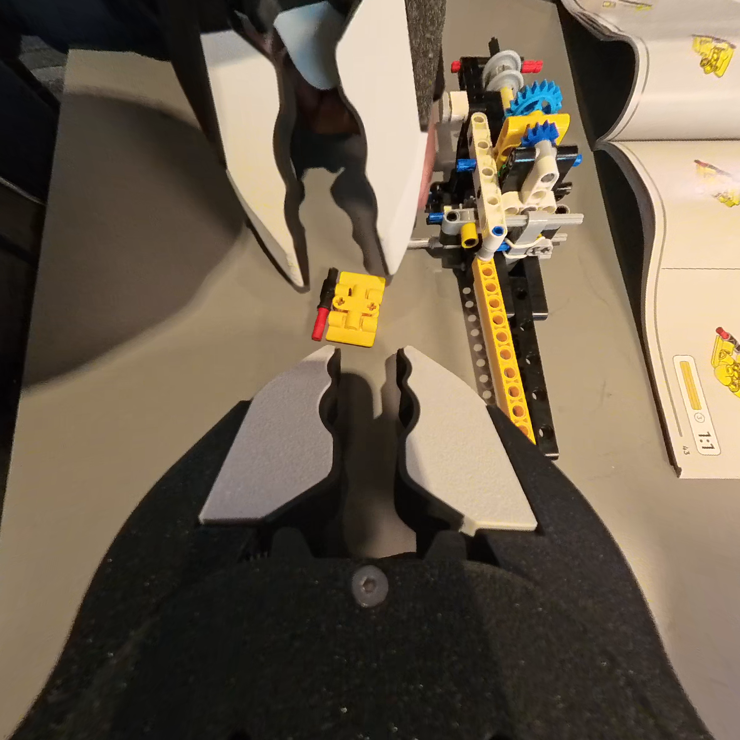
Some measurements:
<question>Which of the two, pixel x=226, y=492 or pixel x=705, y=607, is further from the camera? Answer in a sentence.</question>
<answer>Comparing pixel x=705, y=607 and pixel x=226, y=492, the more distant object is pixel x=705, y=607.</answer>
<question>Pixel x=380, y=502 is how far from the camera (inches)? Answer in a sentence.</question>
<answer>The estimated depth of pixel x=380, y=502 from the camera is 5.4 inches.</answer>
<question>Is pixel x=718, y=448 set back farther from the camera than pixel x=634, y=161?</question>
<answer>no</answer>
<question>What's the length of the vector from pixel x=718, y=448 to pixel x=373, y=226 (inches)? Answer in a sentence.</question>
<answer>The real-world distance between pixel x=718, y=448 and pixel x=373, y=226 is approximately 7.8 inches.</answer>
